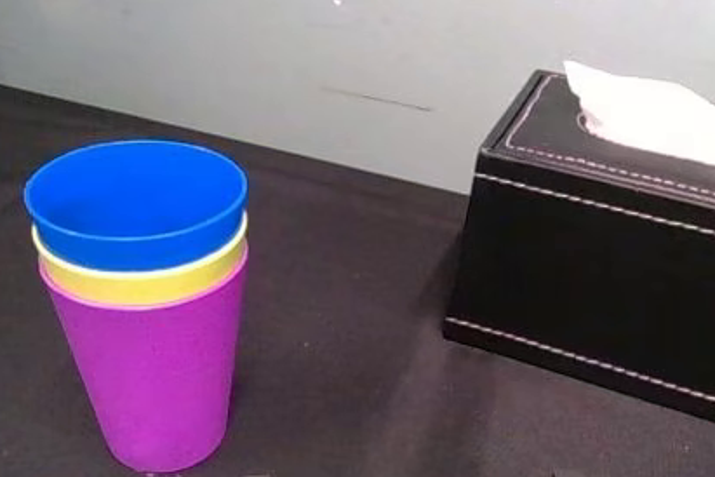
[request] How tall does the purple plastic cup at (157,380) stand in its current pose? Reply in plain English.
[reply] It's 7.8 cm tall.
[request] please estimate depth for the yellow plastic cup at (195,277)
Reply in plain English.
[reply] 19.4 cm from the camera.
